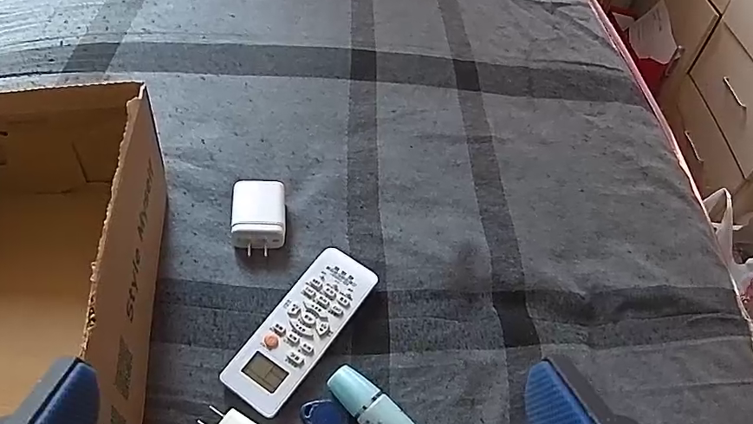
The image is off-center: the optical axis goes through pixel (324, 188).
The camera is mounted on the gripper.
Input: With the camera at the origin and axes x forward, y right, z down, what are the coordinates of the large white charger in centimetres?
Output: (42.2, -4.6, 0.3)
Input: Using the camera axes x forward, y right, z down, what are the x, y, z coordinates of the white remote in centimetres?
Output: (36.6, -1.3, 8.6)
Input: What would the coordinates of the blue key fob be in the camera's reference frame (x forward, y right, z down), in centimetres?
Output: (34.0, 0.5, 14.1)
